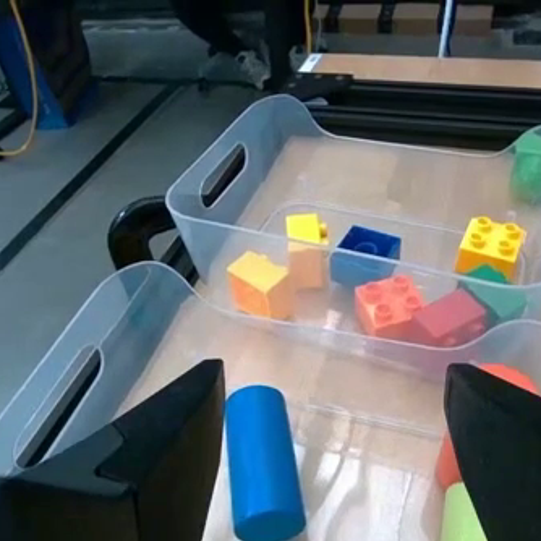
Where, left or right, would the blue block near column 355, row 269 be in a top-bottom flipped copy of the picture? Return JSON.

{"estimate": "right"}

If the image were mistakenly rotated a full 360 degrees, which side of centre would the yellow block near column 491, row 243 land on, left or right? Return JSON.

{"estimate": "right"}

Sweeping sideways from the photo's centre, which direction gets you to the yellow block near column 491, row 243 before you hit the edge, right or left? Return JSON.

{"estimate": "right"}

